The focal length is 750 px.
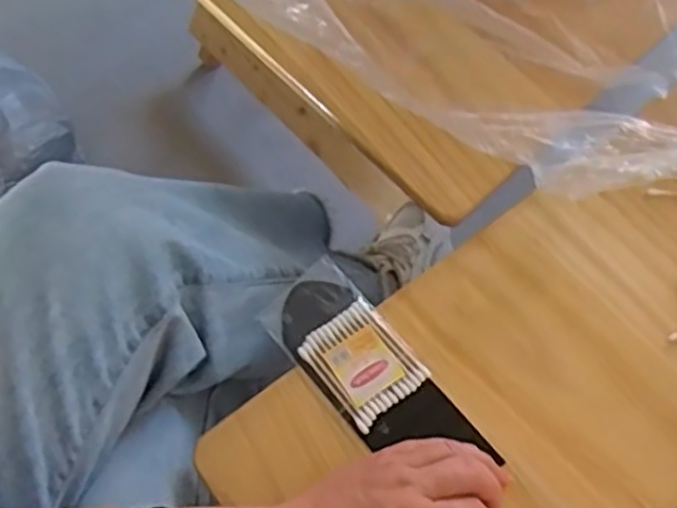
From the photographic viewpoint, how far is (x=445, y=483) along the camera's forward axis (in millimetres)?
423

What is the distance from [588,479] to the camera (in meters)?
0.46

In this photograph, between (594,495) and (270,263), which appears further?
(270,263)

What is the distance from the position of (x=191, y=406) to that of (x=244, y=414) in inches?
2.18

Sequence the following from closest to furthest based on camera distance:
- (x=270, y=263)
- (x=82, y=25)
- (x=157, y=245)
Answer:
1. (x=157, y=245)
2. (x=270, y=263)
3. (x=82, y=25)

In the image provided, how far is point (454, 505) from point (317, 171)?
0.78 meters

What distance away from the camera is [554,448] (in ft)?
1.56

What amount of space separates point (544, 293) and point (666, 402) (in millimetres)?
103

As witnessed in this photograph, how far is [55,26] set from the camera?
4.849ft

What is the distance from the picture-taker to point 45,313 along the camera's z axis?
42.7cm

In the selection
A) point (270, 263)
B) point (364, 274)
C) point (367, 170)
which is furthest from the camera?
point (367, 170)

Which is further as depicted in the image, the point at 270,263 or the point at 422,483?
the point at 270,263

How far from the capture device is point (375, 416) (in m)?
0.48

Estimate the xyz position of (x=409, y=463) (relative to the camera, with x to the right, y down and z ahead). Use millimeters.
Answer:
(42, 122, 436)

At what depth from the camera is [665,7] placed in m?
0.55

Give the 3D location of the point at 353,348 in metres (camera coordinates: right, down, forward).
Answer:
(0.010, 0.062, 0.495)

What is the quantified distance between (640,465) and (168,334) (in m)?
0.30

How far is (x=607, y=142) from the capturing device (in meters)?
0.45

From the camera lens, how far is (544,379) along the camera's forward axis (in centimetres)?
49.0

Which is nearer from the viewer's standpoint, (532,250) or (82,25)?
(532,250)

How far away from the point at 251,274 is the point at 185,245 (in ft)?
0.23

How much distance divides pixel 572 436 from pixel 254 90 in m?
0.76

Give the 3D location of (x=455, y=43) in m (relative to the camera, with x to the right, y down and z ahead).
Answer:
(0.090, -0.162, 0.567)
